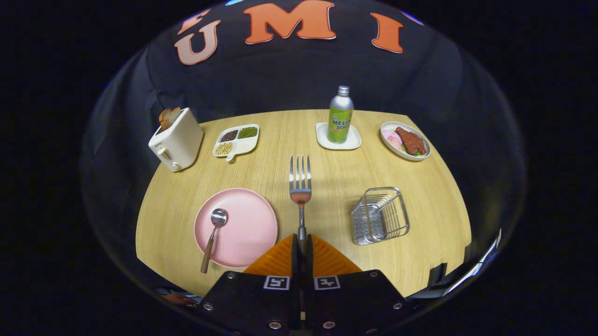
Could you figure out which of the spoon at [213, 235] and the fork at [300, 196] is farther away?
spoon
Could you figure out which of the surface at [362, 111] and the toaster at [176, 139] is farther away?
surface at [362, 111]
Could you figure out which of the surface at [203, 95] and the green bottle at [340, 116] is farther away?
surface at [203, 95]
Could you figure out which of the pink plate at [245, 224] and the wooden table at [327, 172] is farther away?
wooden table
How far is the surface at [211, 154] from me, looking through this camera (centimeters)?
47.1
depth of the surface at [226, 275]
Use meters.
0.060
